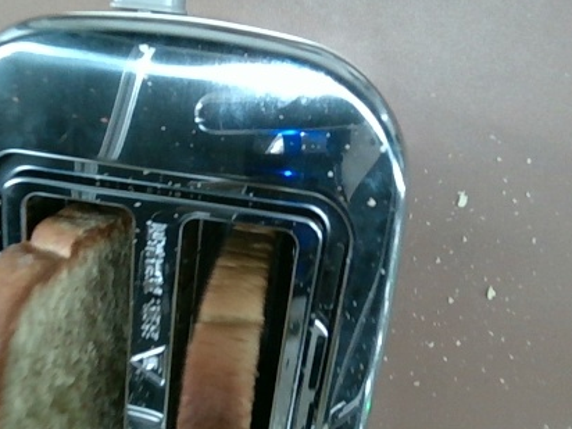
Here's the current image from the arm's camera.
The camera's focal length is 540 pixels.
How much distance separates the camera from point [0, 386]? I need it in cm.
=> 13 cm.
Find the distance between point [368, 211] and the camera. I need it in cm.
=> 16 cm.
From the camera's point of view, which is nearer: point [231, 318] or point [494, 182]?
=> Point [231, 318].
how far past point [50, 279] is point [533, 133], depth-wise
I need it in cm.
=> 18 cm.
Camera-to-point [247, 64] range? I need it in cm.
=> 15 cm.
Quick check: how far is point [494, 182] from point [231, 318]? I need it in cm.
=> 24 cm.
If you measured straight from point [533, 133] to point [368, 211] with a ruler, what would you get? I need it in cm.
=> 21 cm.
